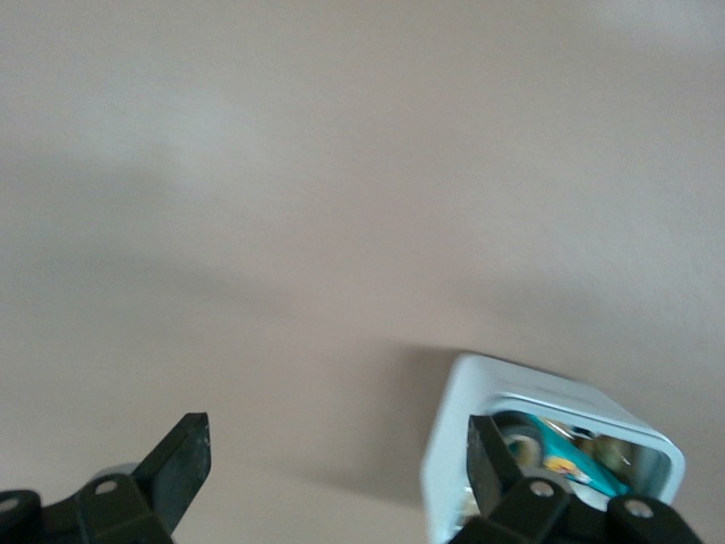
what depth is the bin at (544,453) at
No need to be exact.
About 32 cm from the camera.

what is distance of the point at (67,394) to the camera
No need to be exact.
It's roughly 44 cm from the lens.

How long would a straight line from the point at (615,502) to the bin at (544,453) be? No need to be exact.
Roughly 24 cm in a straight line.

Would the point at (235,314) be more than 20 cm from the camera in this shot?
Yes.

